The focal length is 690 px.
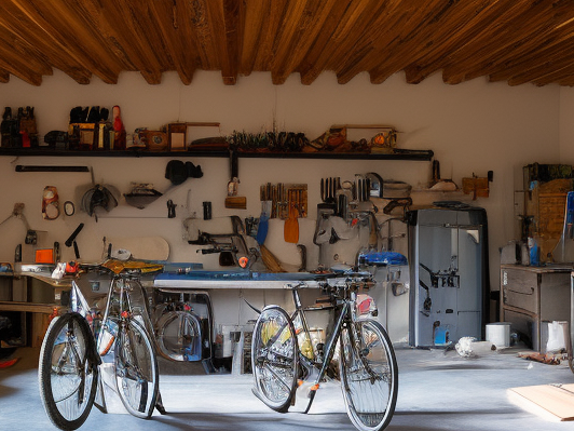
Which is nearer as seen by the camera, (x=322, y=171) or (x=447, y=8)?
(x=447, y=8)

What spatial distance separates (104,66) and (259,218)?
2.35 meters

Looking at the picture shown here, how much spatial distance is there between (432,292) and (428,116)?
2.07 m

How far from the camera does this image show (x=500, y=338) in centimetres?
727

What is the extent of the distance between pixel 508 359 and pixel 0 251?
18.5 ft

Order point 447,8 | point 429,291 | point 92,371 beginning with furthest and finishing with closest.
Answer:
point 429,291
point 447,8
point 92,371

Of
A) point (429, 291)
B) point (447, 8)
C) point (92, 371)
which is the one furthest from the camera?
point (429, 291)

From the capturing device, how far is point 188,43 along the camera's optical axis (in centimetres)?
647

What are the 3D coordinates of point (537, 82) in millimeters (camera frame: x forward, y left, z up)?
(8125, -2907, 1536)

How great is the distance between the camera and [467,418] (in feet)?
14.8

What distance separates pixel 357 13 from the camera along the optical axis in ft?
17.4

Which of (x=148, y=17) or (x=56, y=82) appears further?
(x=56, y=82)

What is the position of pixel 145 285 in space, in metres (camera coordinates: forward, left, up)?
(5.90, 1.22, -0.60)

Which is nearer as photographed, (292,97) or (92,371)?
(92,371)

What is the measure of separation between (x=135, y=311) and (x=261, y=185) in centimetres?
342

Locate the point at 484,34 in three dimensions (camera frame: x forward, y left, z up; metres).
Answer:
(5.93, -1.67, 1.53)

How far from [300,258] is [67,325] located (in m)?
4.18

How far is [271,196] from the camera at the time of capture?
790cm

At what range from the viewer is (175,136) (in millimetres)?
7807

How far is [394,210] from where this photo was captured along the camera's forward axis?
7967 millimetres

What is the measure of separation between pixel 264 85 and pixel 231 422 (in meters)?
4.60

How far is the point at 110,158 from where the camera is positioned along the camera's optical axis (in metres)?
7.84

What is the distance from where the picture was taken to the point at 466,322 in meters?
7.71
